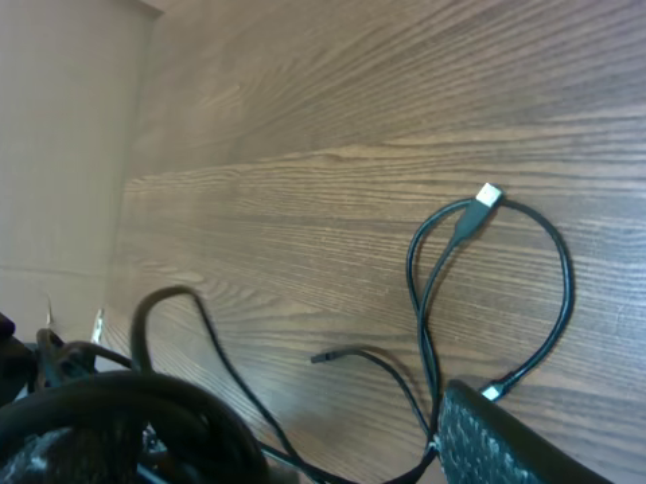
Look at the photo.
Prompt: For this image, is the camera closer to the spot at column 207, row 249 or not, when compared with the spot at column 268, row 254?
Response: no

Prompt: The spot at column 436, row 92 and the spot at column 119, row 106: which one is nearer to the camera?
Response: the spot at column 436, row 92

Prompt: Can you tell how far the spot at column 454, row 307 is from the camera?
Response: 32.6 cm

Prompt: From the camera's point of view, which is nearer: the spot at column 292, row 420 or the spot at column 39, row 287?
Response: the spot at column 292, row 420

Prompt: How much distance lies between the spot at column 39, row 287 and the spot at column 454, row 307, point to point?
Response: 84.6 cm

